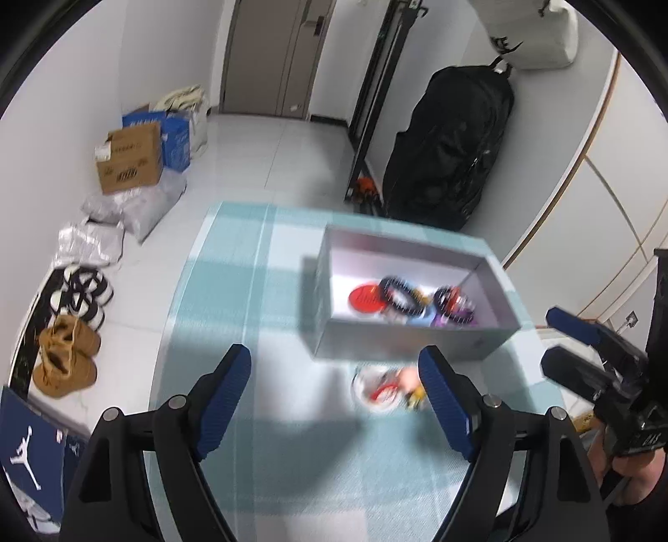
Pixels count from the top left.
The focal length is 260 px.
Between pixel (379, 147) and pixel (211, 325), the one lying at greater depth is pixel (379, 147).
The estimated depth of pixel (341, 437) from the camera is 6.4 inches.
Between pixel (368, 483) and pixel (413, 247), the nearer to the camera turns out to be pixel (368, 483).
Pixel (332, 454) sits 6.0 inches from the camera.
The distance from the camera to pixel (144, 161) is 26.9 inches.
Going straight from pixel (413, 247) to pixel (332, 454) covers 7.7 inches.
